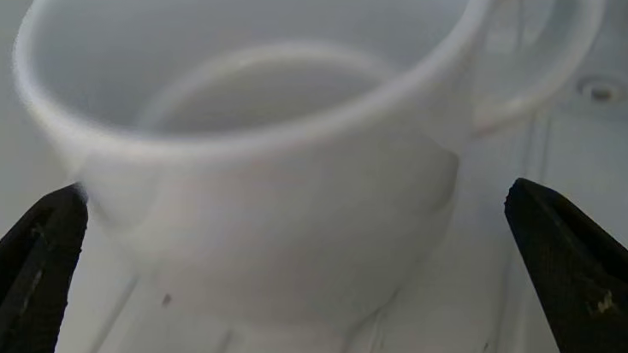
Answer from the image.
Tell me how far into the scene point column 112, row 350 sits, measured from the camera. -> about 14.1 cm
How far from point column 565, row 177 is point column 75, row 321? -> about 14.1 cm
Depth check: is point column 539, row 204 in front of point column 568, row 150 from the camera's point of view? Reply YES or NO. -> YES
